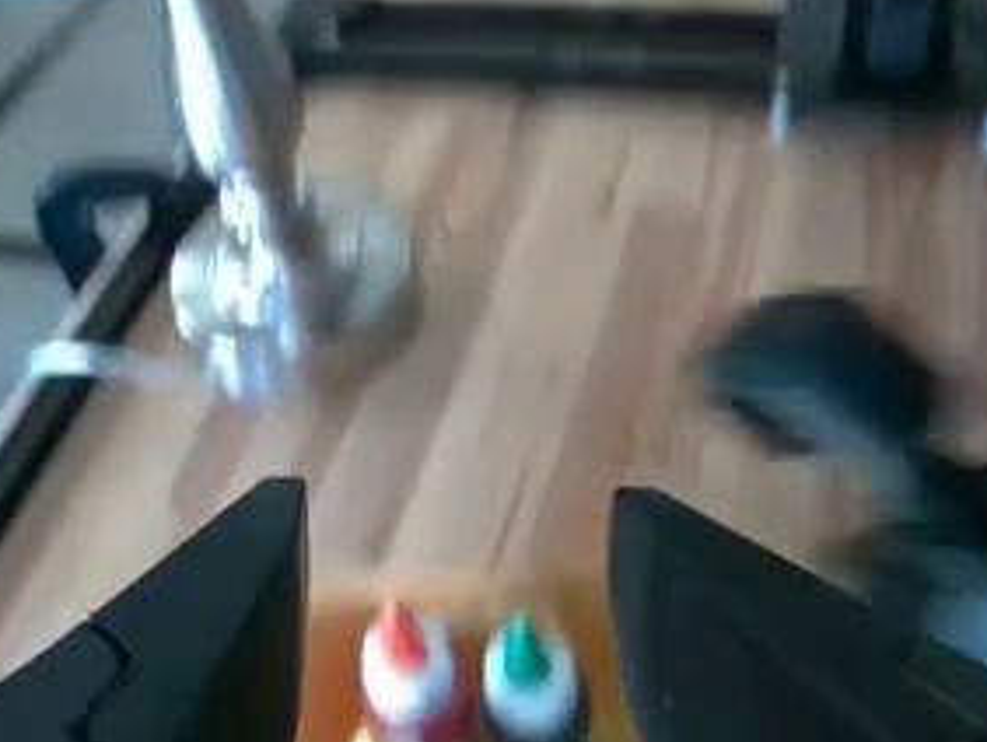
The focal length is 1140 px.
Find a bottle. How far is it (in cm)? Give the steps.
Location: (533, 691)
Endpoints: (487, 725), (588, 715)
Span in the image = √((588 - 487)² + (725 - 715)²) = 101 px
Physical span ≈ 3.1 cm
Distance from the camera = focal length × physical span / span in the image = 1140 × 3.1 / 101 = 35.0 cm
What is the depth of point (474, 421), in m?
0.535
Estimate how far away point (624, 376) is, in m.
0.535
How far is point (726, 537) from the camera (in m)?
0.093
